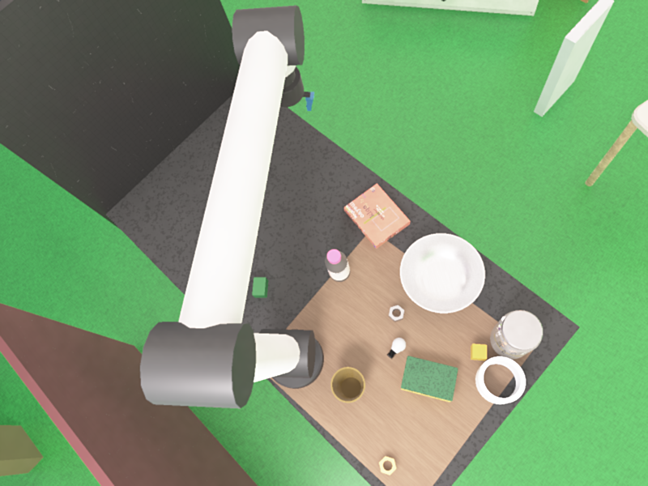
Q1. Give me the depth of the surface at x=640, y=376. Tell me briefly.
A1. The camera depth at the surface at x=640, y=376 is 173.2 centimeters.

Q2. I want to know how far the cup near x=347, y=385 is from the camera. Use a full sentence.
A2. The camera sees the cup near x=347, y=385 at a depth of 115.1 centimeters.

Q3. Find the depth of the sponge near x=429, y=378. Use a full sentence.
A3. The estimated depth of the sponge near x=429, y=378 from the camera is 110.6 centimeters.

